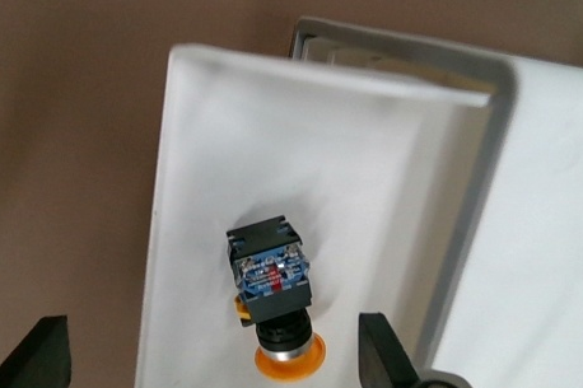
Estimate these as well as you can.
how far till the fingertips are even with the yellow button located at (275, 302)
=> About 7.6 centimeters, forward only.
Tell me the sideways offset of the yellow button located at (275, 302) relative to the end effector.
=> 2.6 centimeters right, roughly.
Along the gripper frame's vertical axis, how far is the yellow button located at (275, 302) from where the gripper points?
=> Move the gripper 2.7 centimeters down.
